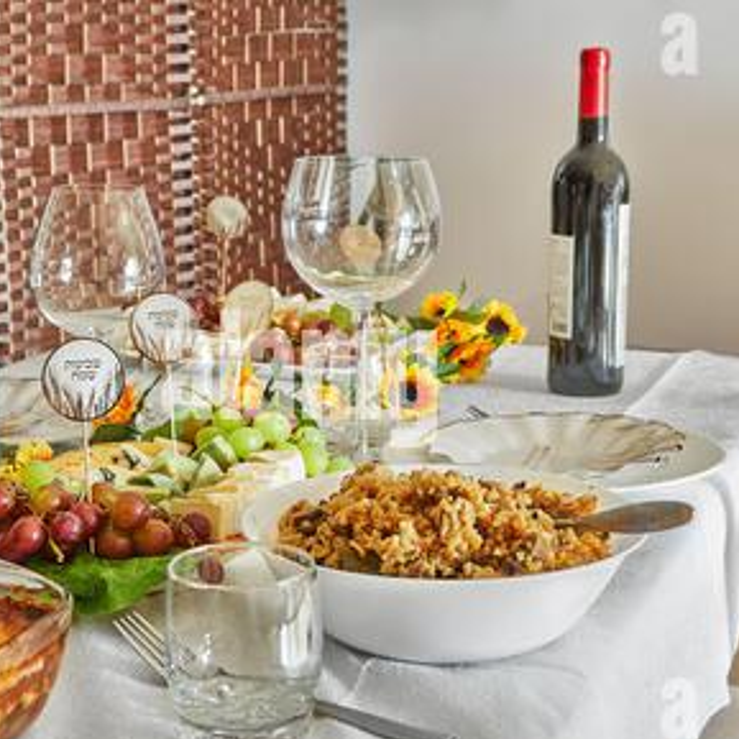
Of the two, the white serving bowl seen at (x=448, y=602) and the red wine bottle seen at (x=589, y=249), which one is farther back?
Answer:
the red wine bottle
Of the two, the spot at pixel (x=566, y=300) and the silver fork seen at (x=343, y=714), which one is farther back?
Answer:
the spot at pixel (x=566, y=300)
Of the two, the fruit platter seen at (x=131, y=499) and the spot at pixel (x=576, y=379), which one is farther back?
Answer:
the spot at pixel (x=576, y=379)
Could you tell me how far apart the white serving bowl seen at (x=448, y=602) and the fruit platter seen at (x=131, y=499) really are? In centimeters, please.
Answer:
24.0 cm
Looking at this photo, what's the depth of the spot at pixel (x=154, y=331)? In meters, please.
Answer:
1.730 m
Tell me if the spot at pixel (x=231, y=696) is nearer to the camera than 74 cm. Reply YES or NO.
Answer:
NO
